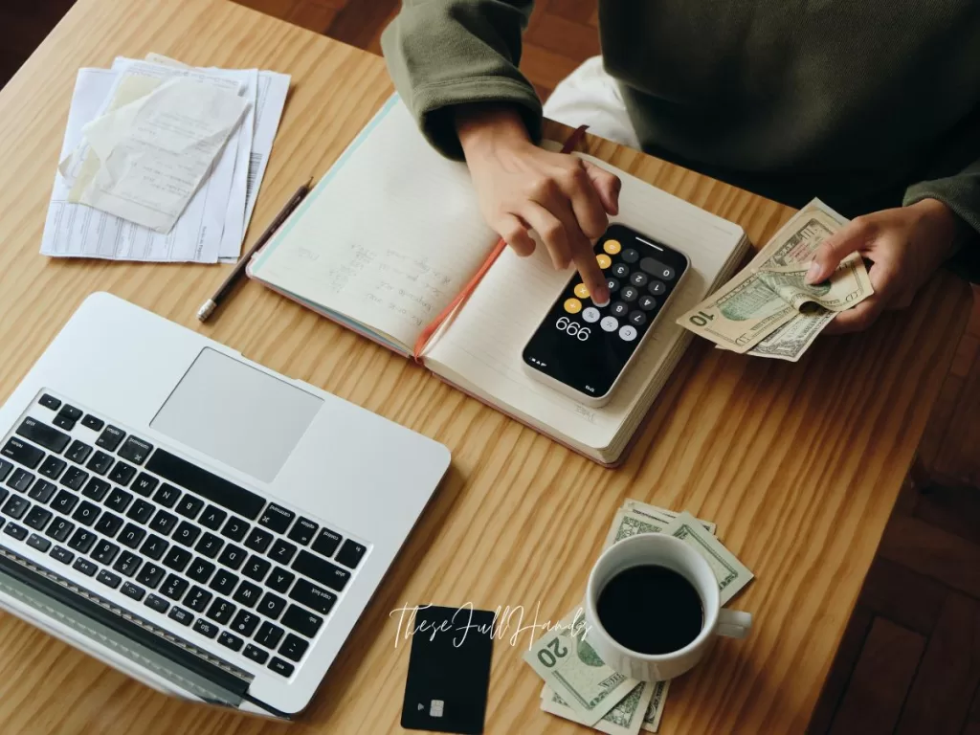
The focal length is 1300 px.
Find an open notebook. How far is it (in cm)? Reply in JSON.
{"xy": [437, 249], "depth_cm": 103.9}
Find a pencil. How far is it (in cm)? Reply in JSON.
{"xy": [252, 252], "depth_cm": 106.8}
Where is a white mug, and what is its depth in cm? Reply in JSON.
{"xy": [679, 565], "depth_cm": 88.5}
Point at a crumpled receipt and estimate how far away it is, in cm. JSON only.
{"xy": [153, 150], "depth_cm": 110.7}
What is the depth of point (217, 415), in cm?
100.0
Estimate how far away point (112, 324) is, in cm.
103.2
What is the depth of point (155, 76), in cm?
114.0
